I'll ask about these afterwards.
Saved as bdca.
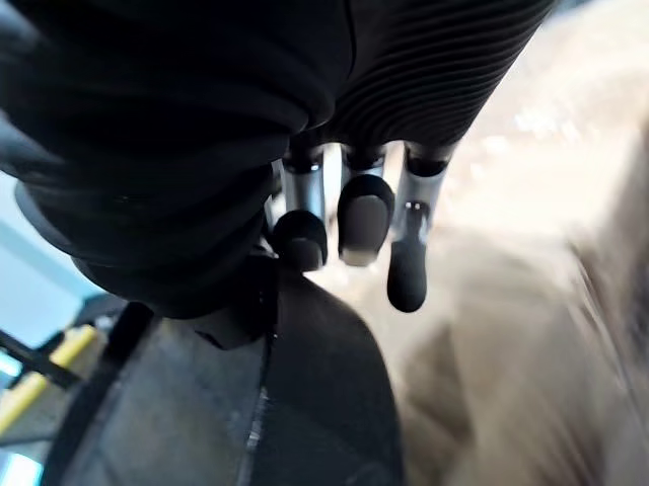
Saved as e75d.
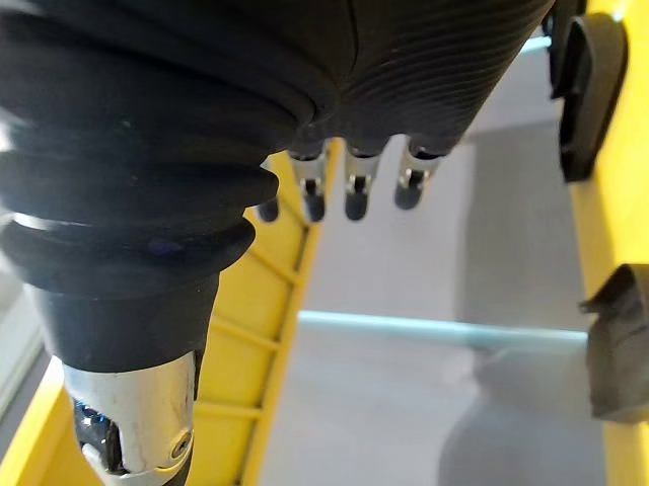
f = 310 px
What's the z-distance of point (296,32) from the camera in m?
0.049 m
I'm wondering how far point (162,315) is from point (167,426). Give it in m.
0.034 m
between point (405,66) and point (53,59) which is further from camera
point (405,66)
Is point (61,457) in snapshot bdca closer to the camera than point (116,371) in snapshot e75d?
no
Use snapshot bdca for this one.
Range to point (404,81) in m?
0.067 m
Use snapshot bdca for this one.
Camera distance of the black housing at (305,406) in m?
0.057 m
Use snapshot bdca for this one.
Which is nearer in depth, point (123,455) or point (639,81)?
point (123,455)
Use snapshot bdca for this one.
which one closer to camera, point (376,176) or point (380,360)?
point (380,360)
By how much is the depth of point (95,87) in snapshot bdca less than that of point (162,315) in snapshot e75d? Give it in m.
0.026 m
